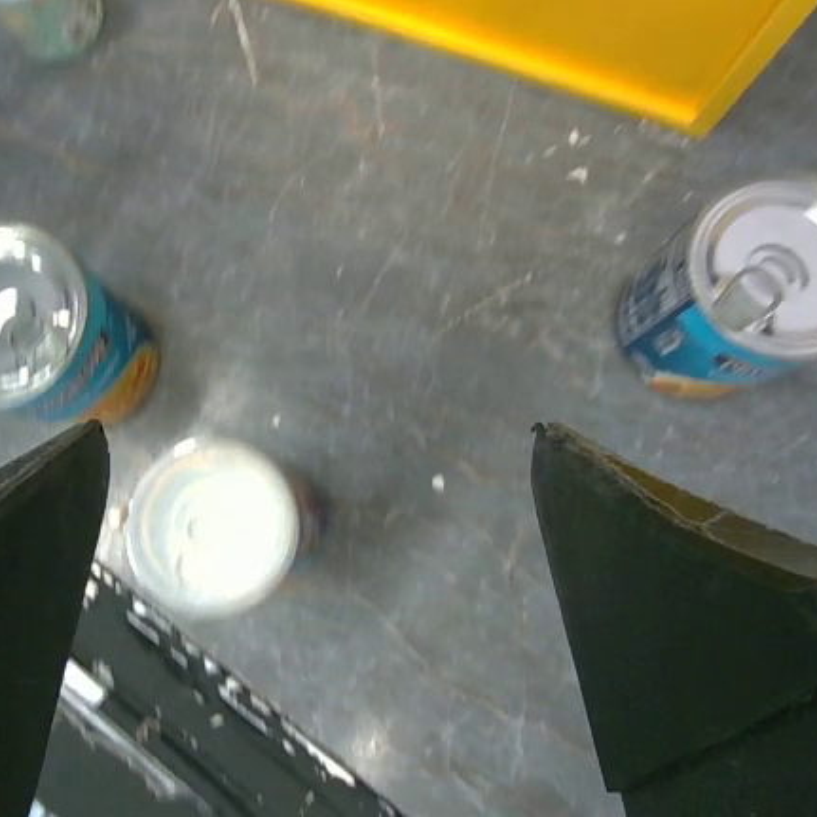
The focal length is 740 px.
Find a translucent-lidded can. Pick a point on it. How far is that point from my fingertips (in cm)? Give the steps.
Where the fingertips would meet: at (316, 448), depth ≈ 14.9 cm
Translucent-lidded can: at (218, 527), depth ≈ 27.9 cm
Ahead = object depth - fingertip depth = 27.9 - 14.9 = 13.0 cm
Right of the fingertips ≈ -3.8 cm
Down from the fingertips ≈ 4.5 cm
Distance = √(ahead² + right² + down²) = √(13.0² + (-3.8)² + 4.5²) = 14.3 cm
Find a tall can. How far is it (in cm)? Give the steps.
Location: (778, 277)
Opposite edges: (720, 199), (784, 372)
Size in the image = √((784 - 720)² + (372 - 199)²) = 184 px
Real size ≈ 7.9 cm
Depth = focal length × real size / size in the image = 740 × 7.9 / 184 = 31.8 cm
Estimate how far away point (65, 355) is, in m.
0.332
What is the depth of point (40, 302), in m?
0.337
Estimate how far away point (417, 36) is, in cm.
46.1
